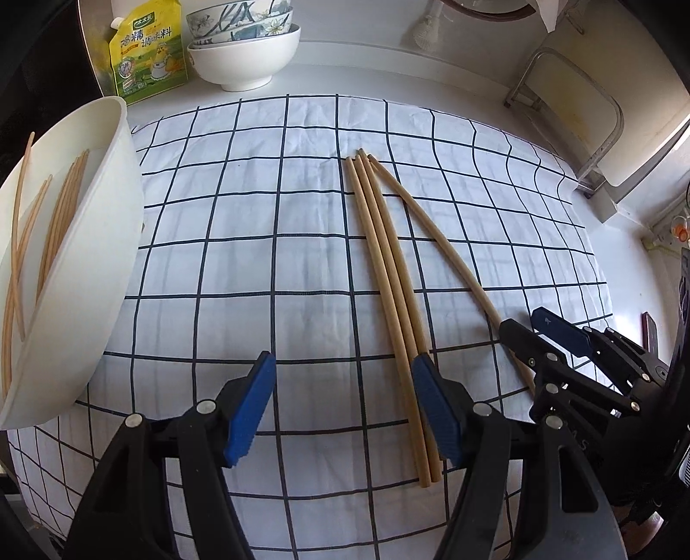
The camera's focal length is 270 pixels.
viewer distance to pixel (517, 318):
6.6 in
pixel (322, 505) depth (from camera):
4.2 in
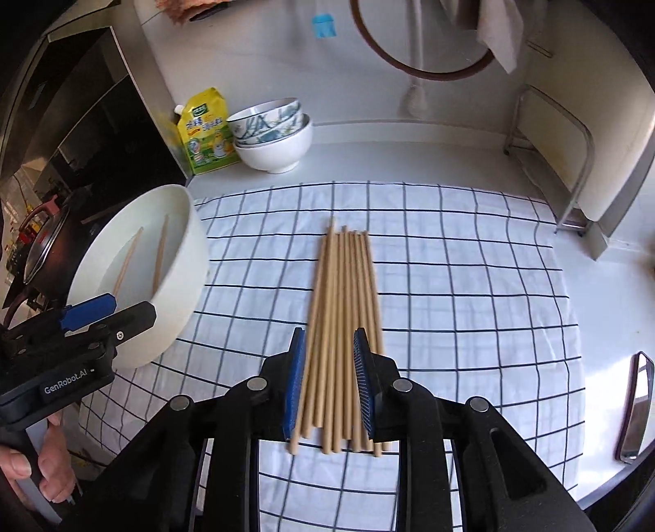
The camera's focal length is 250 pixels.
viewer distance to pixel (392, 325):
9.3 in
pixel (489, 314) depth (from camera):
8.7 in
